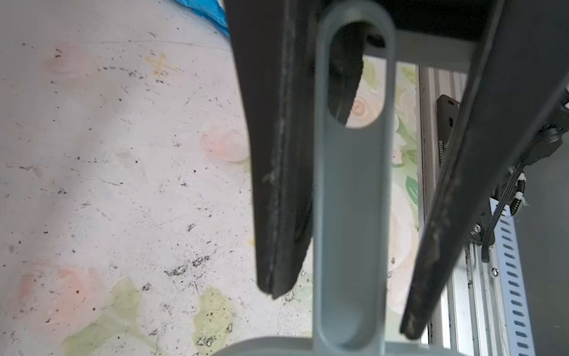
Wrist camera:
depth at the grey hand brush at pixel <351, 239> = 8.6 cm
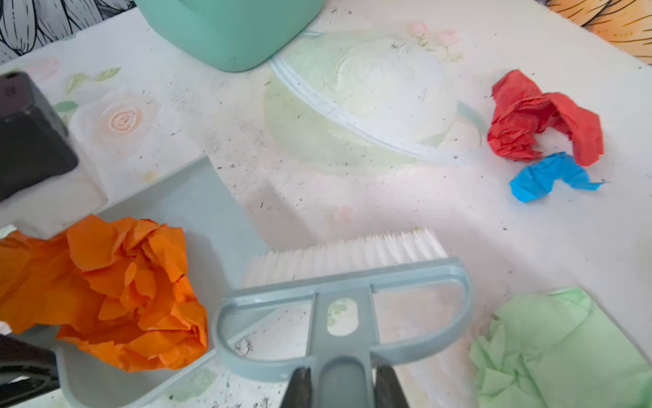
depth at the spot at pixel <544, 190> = 26.8 cm
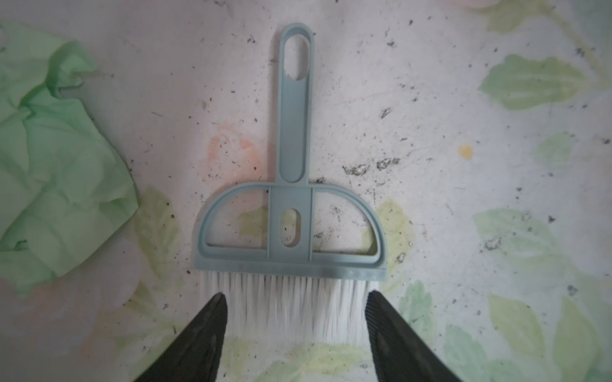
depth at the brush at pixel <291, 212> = 12.6 cm
